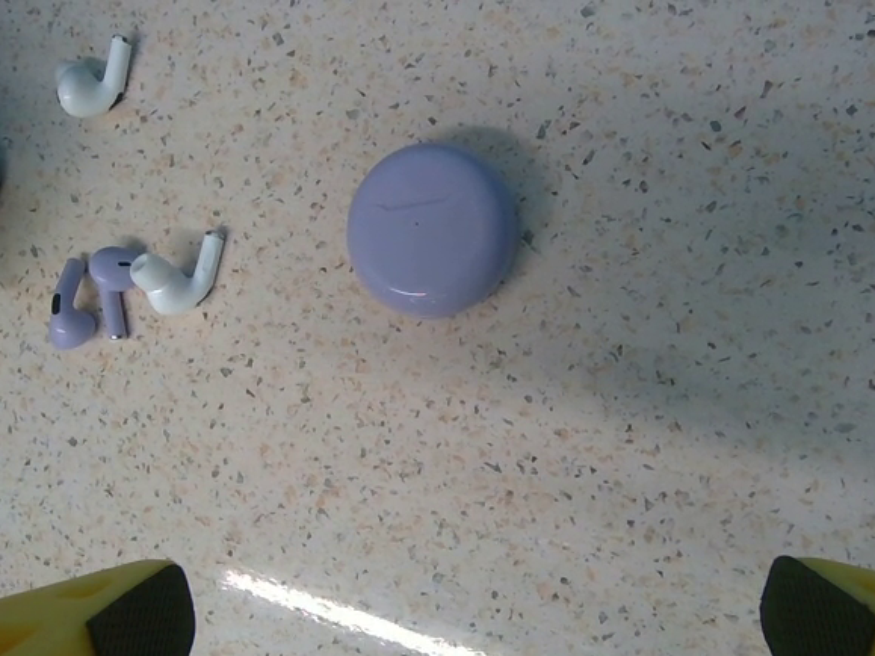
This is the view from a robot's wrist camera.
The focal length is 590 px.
(1) In a photo editor, should I drag the seated white plastic earbud near <88, 97> left or right to bring it horizontally closer to the purple disc?
A: left
B: right
Solution: B: right
(2) If the camera were pointing due south, would the purple disc be west or east of the seated white plastic earbud near <88, 97>?
A: west
B: east
Solution: A: west
(3) A caption banner slides in from one edge of the photo. From which edge, bottom or top, must it come to cover the seated white plastic earbud near <88, 97> before the purple disc?
A: bottom
B: top
Solution: B: top
